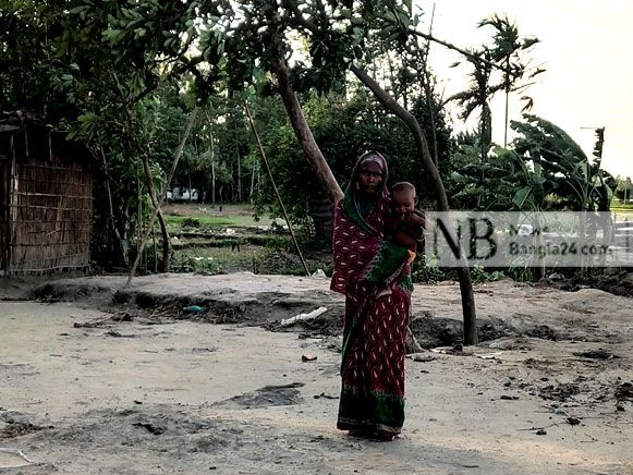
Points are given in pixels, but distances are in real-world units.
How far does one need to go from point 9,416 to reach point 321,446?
2419mm

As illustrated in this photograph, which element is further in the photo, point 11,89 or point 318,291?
point 11,89

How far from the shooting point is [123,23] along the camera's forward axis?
8366mm

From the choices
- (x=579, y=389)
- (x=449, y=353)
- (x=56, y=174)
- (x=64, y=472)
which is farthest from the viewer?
(x=56, y=174)

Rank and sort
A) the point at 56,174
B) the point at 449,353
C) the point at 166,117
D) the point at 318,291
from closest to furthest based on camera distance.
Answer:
1. the point at 449,353
2. the point at 318,291
3. the point at 56,174
4. the point at 166,117

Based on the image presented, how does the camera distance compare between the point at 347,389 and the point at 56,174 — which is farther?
the point at 56,174

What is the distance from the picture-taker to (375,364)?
5622mm

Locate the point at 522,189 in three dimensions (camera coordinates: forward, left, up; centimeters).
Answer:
(2008, -468, 110)

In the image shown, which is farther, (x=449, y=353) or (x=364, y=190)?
(x=449, y=353)

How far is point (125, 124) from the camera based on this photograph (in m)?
14.5

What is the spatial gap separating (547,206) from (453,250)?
13.8 meters

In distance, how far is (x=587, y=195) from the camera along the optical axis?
21028 mm

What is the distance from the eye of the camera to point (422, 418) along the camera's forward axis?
6.57 m

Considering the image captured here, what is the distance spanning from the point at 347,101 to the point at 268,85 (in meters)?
16.1

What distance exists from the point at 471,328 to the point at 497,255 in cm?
1062

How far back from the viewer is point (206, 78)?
929 cm

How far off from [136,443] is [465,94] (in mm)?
5107

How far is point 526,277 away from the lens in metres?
19.5

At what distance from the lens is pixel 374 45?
906 cm

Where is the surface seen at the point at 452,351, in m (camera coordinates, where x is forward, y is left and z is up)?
(9.90, -1.53, -1.28)

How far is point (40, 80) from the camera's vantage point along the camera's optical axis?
16.7 m

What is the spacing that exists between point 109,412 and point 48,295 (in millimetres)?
8486

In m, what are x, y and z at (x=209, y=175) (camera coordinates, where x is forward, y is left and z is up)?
(51.04, 6.03, 3.49)
